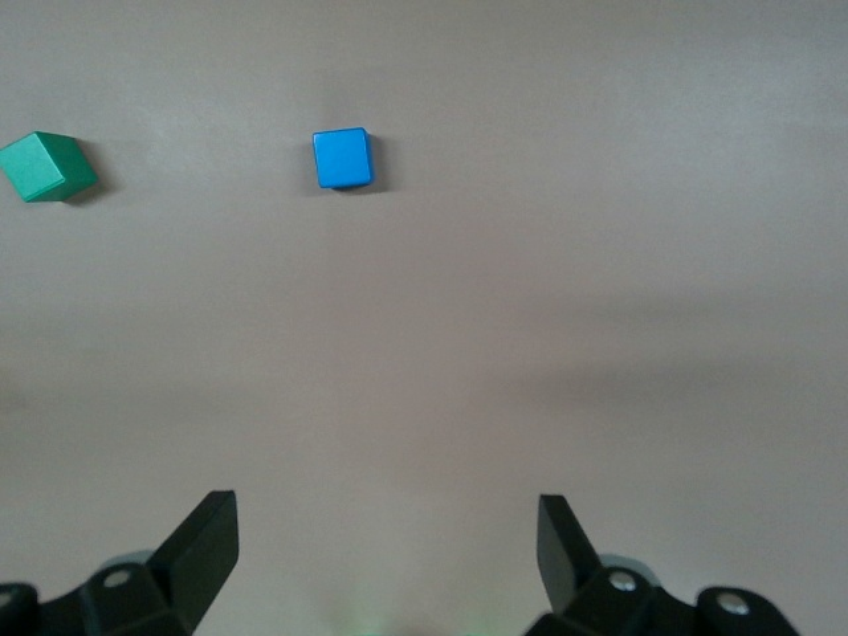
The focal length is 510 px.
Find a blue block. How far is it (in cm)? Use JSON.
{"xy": [345, 158], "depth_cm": 47.2}
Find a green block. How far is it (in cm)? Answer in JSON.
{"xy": [48, 166], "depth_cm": 46.9}
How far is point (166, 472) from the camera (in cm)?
60.0
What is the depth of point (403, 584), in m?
0.64
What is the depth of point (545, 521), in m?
0.14
